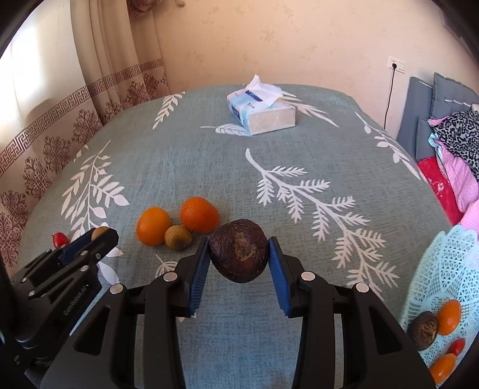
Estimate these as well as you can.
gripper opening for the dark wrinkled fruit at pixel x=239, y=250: 3.8 cm
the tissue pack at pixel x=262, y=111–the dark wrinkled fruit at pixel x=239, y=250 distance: 24.3 cm
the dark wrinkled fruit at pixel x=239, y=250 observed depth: 10.6 cm
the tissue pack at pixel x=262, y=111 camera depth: 27.5 cm
